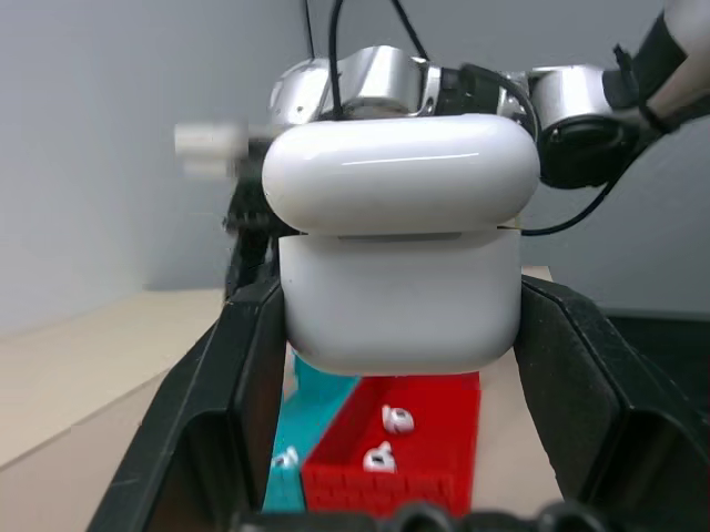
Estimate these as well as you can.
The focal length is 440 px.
measured depth of point (454, 314):
84 mm.
viewer distance to point (611, 449):
61 mm.
camera range to point (458, 473):
232 mm.
